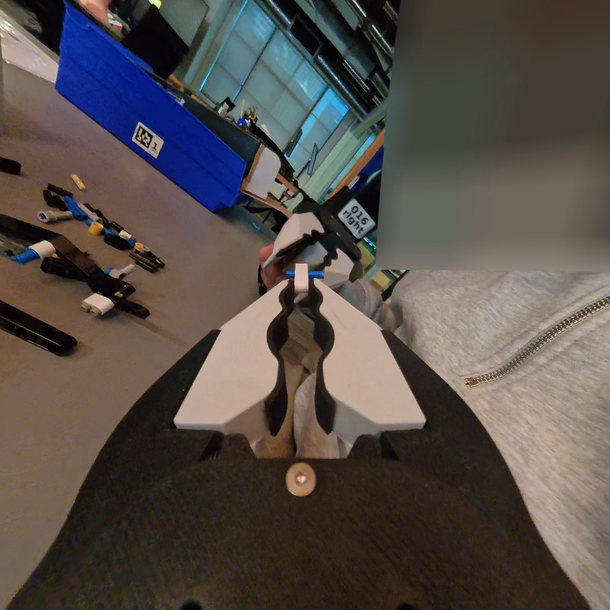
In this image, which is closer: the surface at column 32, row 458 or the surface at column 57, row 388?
The surface at column 32, row 458
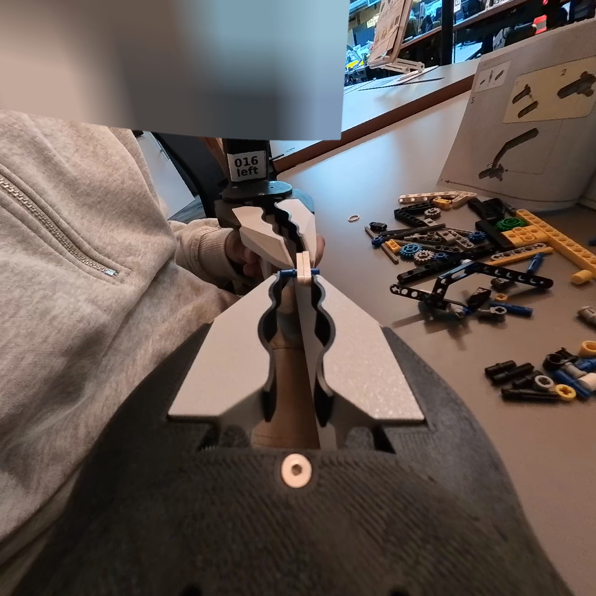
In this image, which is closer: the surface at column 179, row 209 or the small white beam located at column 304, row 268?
The small white beam located at column 304, row 268
